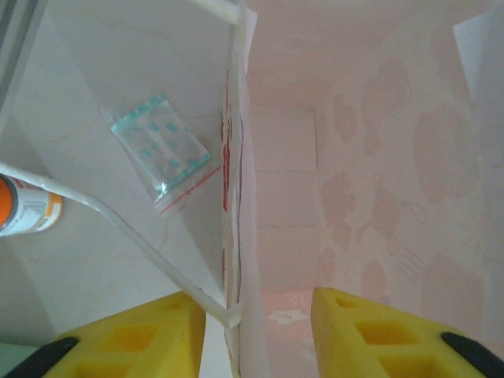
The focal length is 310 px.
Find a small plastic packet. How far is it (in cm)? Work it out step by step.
Location: (168, 157)
Opposite edges: (139, 106), (188, 190)
Apparent size = √((188 − 139)² + (190 − 106)²) = 97 px
Physical size ≈ 10.2 cm
Depth = focal length × physical size ÷ apparent size = 310 × 10.2 ÷ 97 = 32.6 cm
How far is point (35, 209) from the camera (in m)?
0.255
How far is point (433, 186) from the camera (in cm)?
18.2
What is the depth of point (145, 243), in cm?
32.1
